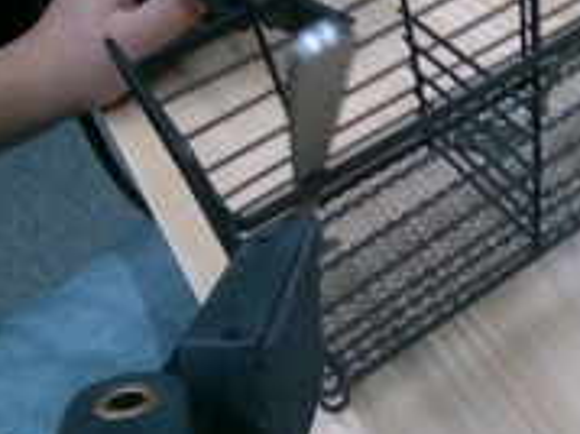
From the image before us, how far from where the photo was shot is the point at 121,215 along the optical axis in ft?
4.38

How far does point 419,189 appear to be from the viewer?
0.33 m

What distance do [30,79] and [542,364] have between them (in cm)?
30.1

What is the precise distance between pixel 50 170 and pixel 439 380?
1.30m

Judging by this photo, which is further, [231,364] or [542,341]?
[542,341]

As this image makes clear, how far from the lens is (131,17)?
392 mm

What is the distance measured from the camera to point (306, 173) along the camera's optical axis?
0.562 ft

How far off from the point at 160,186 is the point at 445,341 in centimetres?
17.3

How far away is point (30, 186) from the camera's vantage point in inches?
56.73

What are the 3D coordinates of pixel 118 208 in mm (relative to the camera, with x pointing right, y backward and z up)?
(-302, -1348, 15)

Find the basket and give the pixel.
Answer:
[490, 108]

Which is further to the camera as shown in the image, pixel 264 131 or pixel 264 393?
pixel 264 131

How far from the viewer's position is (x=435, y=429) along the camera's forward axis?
0.26 metres

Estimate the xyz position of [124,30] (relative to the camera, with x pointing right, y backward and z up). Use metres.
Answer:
(-0.085, -0.393, 0.099)

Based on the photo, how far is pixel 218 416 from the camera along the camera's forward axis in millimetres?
72

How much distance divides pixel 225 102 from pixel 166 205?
0.250ft

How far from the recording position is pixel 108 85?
412mm

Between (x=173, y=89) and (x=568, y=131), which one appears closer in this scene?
(x=568, y=131)
